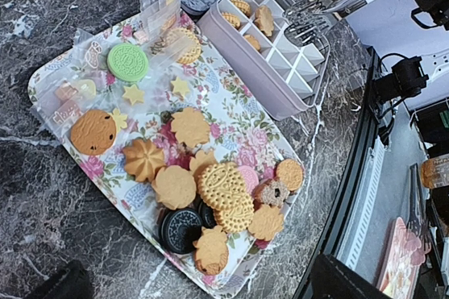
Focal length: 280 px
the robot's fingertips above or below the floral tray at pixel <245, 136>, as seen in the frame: Below.
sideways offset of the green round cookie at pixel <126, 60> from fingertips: Left 75 millimeters.
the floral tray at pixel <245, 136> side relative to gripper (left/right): Right.
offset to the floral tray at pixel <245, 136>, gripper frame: Right 56 millimeters, down 56 millimeters and forward 241 millimeters.
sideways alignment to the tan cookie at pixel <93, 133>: Left 95 millimeters.
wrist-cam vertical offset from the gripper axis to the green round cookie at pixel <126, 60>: Up 41 millimeters.
